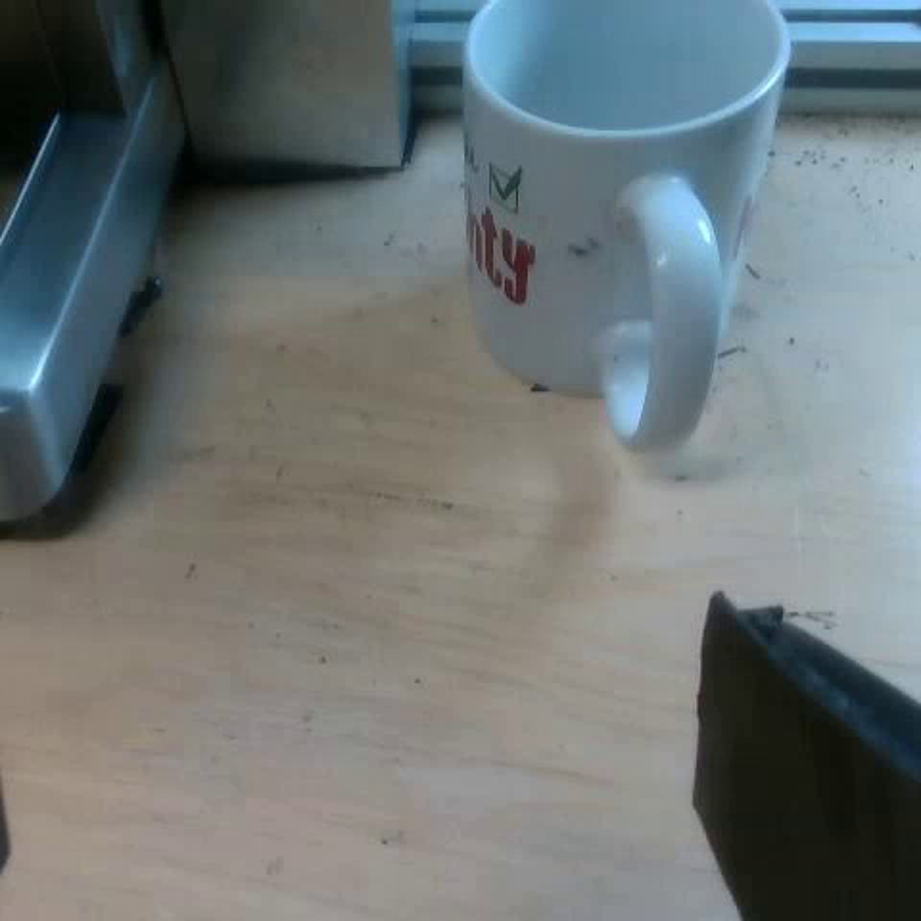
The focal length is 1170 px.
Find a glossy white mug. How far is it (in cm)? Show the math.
Location: (597, 212)
Opposite edges: (465, 225), (749, 225)
Apparent size = 749 - 465 = 284 px
Real size ≈ 7.7 cm
Depth = focal length * real size / apparent size = 1170 * 7.7 / 284 = 31.7 cm
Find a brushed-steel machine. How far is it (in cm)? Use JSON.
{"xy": [39, 325], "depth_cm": 32.7}
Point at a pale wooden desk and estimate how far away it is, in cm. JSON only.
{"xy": [329, 557], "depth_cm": 33.3}
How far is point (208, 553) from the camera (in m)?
0.339
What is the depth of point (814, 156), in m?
0.410
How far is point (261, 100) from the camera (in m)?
0.412
